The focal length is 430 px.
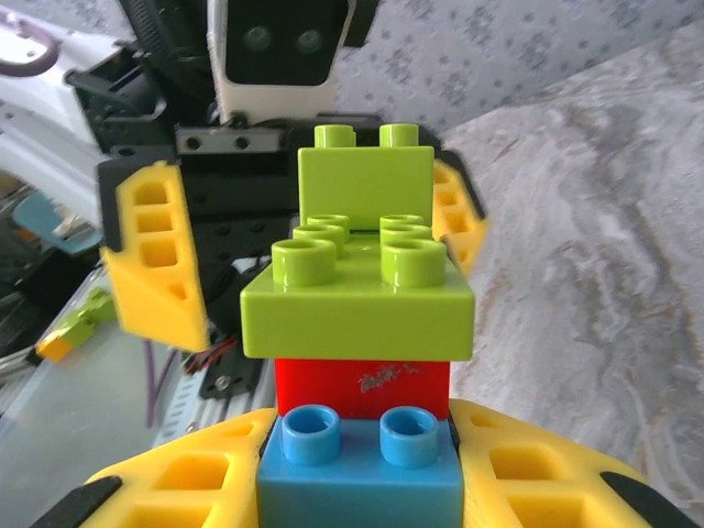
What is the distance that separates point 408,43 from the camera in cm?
58.3

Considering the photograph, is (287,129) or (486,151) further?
(486,151)

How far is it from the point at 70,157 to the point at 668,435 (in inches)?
18.66

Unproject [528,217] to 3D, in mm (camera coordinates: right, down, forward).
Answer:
(165, -45, 405)

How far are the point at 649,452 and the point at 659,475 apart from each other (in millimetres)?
12

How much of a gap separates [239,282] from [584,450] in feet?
1.37

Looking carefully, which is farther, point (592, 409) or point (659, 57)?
point (659, 57)

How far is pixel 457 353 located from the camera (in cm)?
6.4

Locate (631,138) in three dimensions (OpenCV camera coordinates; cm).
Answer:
(27.0, -12.3, 41.3)

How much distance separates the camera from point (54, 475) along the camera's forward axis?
0.48 m

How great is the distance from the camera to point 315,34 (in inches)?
5.89

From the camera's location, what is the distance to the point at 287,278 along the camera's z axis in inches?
2.57

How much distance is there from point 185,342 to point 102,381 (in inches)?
21.34

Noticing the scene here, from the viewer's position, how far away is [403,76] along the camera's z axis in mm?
611

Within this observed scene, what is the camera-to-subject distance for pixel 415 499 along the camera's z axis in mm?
63

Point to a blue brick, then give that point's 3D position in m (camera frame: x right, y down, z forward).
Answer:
(358, 483), at (0.001, 0.032, 0.063)

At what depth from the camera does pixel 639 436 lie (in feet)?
0.78

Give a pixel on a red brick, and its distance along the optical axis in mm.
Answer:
[363, 385], 74 mm

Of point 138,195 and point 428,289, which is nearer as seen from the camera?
point 428,289
